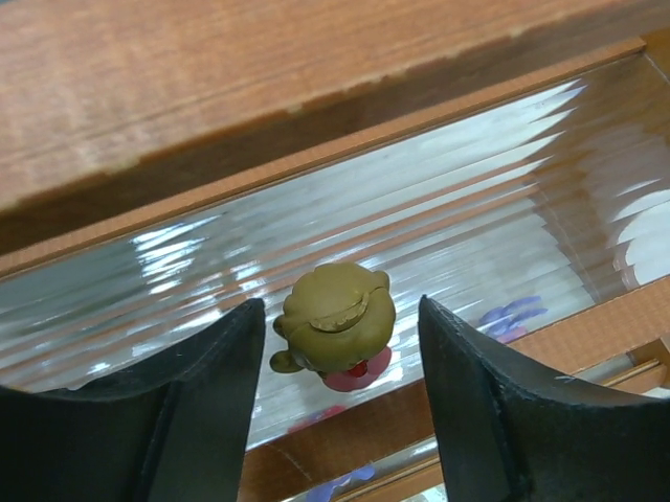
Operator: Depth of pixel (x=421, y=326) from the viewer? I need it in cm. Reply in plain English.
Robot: Pixel (x=421, y=326) has a depth from the camera of 14.5 centimetres.
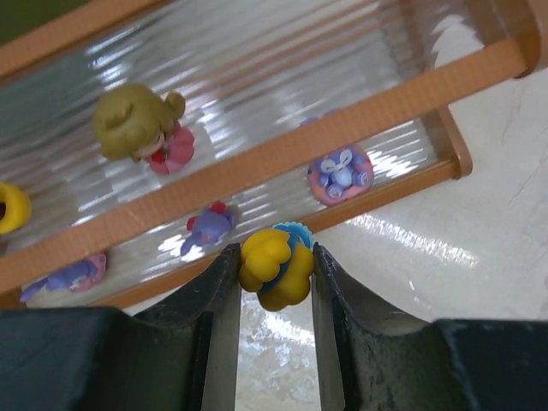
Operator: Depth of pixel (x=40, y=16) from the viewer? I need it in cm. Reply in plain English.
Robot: Pixel (x=40, y=16) has a depth from the camera of 24.9 centimetres.
